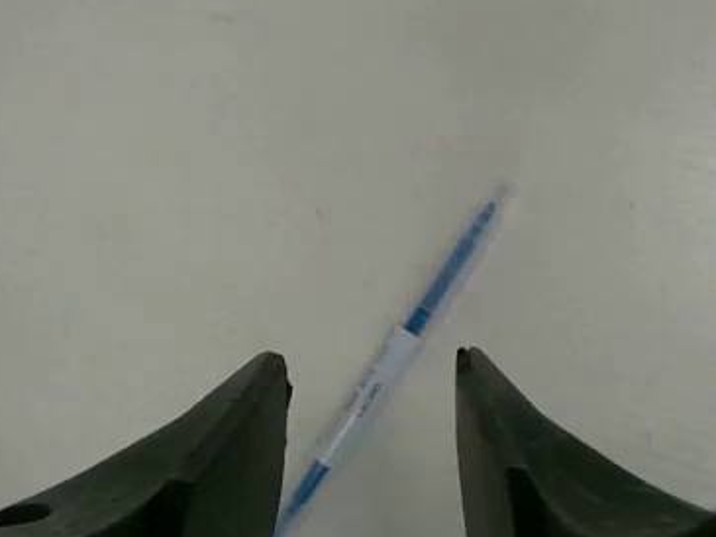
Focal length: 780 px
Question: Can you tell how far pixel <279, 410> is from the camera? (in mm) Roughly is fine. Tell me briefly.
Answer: I'd say 136 mm.

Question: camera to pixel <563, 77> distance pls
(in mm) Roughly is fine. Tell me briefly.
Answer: Close to 221 mm.

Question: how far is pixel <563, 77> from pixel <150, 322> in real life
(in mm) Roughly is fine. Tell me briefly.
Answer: About 158 mm, straight-line.

